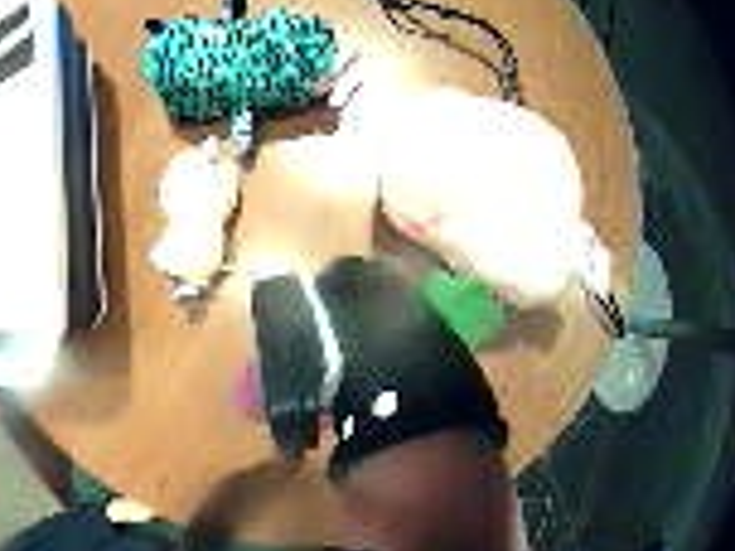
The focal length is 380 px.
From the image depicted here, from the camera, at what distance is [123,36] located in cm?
29.3

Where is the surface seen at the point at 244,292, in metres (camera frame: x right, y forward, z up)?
(-0.093, 0.289, -0.013)

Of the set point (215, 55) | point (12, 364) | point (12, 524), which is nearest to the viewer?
point (12, 364)

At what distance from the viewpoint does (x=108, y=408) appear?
278 mm

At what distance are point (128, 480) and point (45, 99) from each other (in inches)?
13.69

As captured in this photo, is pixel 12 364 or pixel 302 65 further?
pixel 302 65

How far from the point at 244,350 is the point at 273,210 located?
11.2 cm

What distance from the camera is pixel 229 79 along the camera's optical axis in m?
0.24

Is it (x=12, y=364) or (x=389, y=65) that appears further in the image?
(x=389, y=65)

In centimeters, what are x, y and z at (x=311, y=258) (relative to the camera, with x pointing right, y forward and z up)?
(-4.1, 29.3, 1.3)

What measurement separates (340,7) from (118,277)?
315 mm

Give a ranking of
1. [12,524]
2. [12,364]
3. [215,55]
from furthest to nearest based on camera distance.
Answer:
[12,524] > [215,55] > [12,364]

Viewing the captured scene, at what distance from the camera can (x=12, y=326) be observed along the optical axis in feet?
0.81

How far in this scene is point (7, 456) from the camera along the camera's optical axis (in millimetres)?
973

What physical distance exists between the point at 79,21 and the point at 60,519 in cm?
72.8

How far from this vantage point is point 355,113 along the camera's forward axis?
301mm

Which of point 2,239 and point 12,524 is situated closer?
point 2,239

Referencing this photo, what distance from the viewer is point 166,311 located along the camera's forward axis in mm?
285

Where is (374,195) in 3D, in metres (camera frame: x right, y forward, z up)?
(0.007, 0.298, 0.058)

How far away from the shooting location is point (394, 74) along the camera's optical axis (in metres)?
0.31

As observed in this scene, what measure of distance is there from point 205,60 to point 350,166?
130mm

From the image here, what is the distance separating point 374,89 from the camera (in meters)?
0.30
